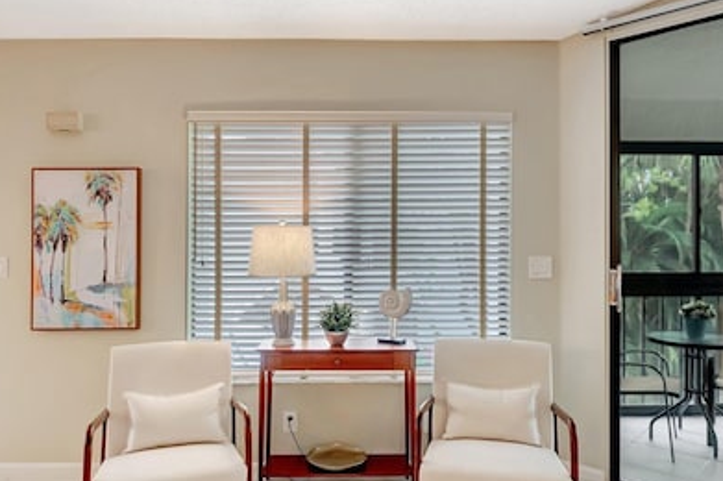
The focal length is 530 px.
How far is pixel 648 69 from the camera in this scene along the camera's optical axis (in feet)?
9.72

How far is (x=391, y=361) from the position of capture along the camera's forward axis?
110 inches

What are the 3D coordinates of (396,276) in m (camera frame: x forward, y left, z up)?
(3.23, -0.21, -0.22)

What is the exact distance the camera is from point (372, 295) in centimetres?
324

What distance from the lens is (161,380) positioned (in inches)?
105

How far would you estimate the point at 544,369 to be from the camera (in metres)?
2.77

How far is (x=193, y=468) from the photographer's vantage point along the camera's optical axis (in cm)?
224

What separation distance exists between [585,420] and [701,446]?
63 centimetres

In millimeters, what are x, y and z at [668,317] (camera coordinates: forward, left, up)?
(2984, -1696, -423)

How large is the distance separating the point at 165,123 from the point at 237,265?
3.11 ft

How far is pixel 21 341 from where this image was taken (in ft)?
10.1

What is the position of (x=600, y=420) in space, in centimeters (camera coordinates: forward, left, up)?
(303, -134, -101)

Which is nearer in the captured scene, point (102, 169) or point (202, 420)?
point (202, 420)

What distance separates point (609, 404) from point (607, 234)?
0.95m

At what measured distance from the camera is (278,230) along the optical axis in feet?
9.29

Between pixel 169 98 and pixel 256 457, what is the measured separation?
85.3 inches

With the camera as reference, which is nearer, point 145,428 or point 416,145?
point 145,428

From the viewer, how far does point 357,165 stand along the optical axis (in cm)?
320

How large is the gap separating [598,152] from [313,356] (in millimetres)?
1956

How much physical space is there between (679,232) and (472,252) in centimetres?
111

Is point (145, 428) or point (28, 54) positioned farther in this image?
point (28, 54)
